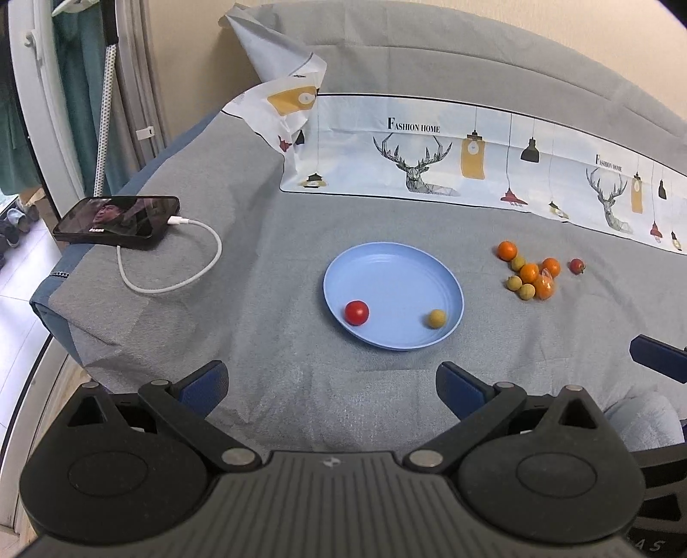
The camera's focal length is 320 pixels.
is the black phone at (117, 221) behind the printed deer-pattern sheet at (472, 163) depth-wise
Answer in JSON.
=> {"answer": false}
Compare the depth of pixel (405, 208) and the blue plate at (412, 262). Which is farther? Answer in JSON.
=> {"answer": "pixel (405, 208)"}
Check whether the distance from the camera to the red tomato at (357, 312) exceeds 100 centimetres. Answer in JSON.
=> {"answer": false}
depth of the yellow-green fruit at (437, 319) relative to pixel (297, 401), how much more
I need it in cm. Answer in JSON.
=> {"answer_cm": 7.0}
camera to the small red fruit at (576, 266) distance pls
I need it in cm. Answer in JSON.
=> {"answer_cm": 50.2}
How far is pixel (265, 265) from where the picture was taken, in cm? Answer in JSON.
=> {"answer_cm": 48.9}
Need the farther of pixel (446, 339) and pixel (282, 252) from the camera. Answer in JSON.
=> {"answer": "pixel (282, 252)"}
